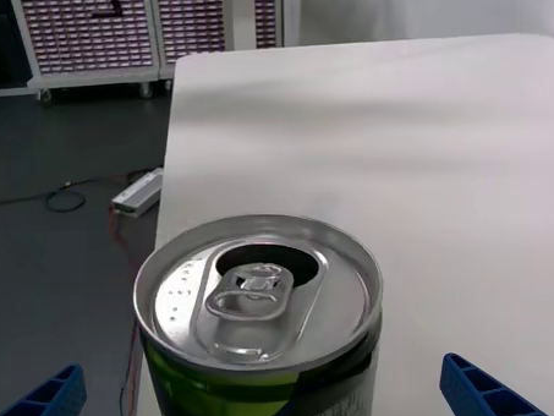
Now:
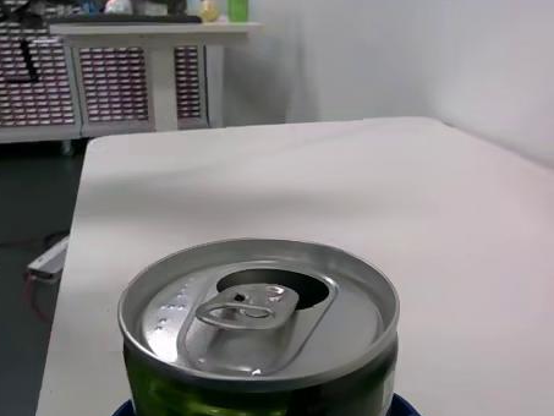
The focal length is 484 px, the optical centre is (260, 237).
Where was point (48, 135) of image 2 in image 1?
[127, 77]
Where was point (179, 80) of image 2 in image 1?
[256, 11]
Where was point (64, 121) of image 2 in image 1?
[142, 63]
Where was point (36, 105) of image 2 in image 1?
[115, 45]
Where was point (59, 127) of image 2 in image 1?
[137, 69]
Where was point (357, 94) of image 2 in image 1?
[452, 15]
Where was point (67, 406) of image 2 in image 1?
hidden
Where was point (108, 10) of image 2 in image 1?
out of view
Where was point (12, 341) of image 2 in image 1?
[101, 269]
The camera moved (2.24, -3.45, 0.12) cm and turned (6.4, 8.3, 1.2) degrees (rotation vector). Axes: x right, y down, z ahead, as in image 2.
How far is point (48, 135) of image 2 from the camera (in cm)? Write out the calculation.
In image 1: (127, 77)
Lens distortion: small
Corrected for the turn = (127, 77) rotated by (-6.4, -8.3, -1.2) degrees = (50, 132)
Disparity in y = 132 - 135 = -3 px, too small to triangulate
Estimated depth ≈ 327.0 cm
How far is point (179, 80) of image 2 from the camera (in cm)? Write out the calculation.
In image 1: (256, 11)
Lens distortion: small
Corrected for the turn = (256, 11) rotated by (-6.4, -8.3, -1.2) degrees = (183, 72)
Disparity in y = 72 - 80 = -8 px, too small to triangulate
Estimated depth ≈ 342.6 cm
